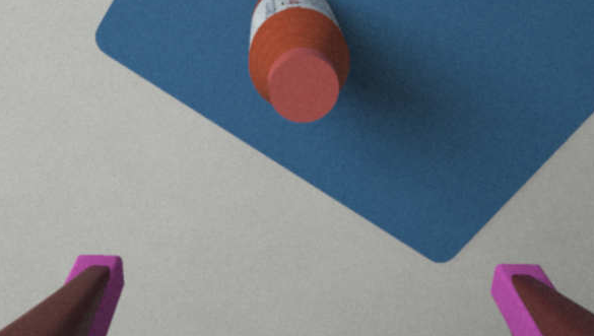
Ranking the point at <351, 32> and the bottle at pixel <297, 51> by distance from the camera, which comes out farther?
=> The point at <351, 32> sits farther back.
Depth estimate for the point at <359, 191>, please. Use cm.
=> Looks like 45.0 cm.
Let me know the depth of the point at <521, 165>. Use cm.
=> The depth is 44.7 cm.
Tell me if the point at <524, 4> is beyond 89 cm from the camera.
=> no
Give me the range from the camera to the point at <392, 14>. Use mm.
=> I'd say 401 mm.
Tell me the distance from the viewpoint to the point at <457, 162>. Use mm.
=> Roughly 444 mm.
